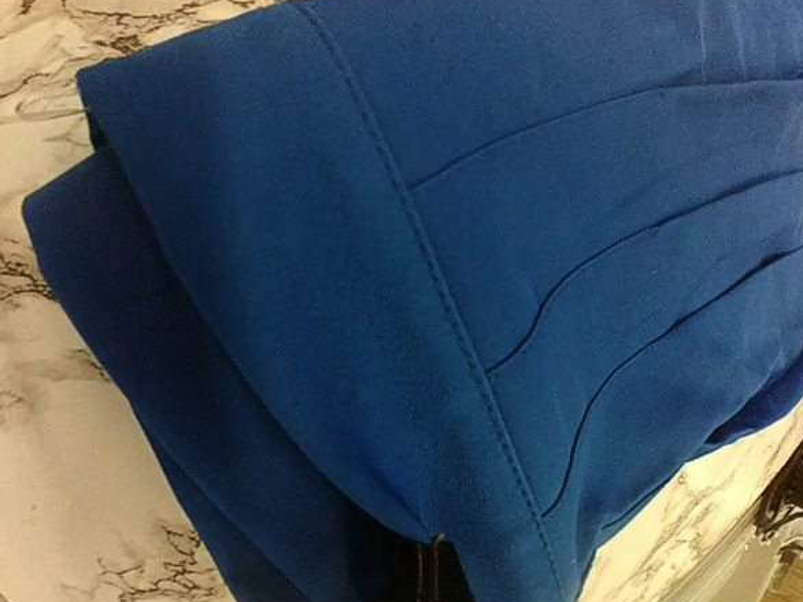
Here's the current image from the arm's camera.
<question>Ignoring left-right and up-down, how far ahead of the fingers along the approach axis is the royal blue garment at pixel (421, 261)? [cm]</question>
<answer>5</answer>
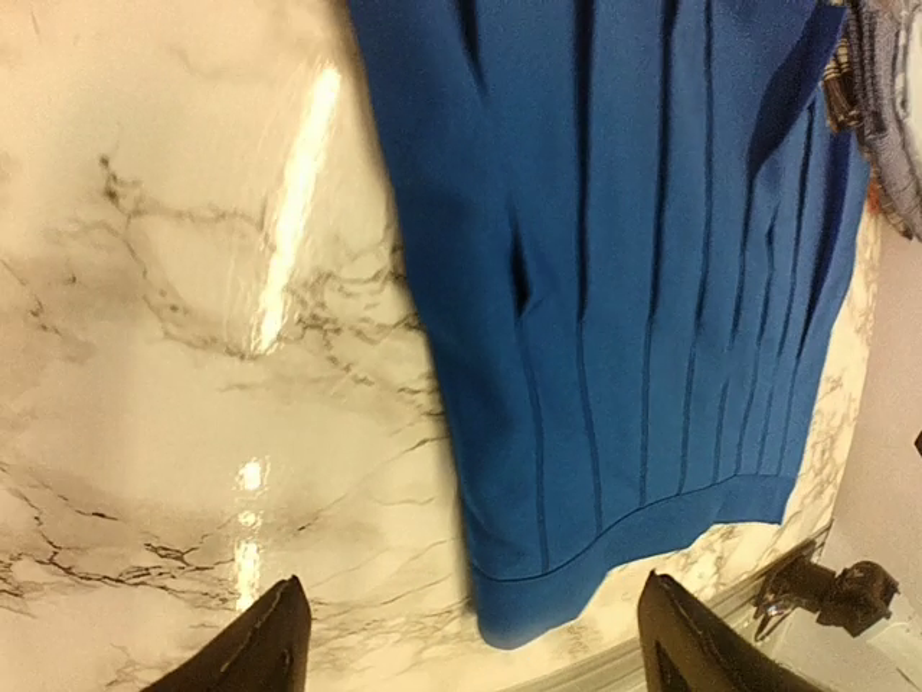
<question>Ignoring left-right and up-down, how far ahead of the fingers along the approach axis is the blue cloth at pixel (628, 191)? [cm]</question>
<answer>15</answer>
